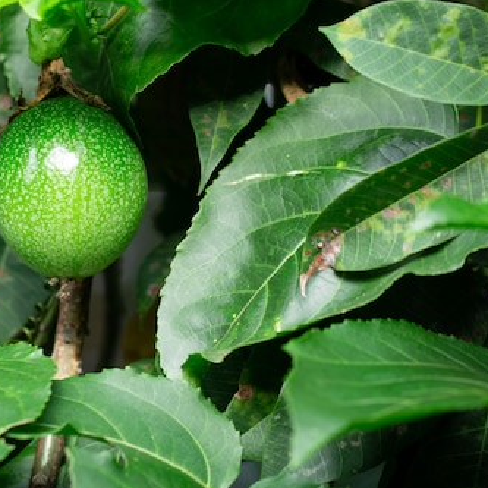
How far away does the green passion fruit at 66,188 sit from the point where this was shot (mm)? 495 mm
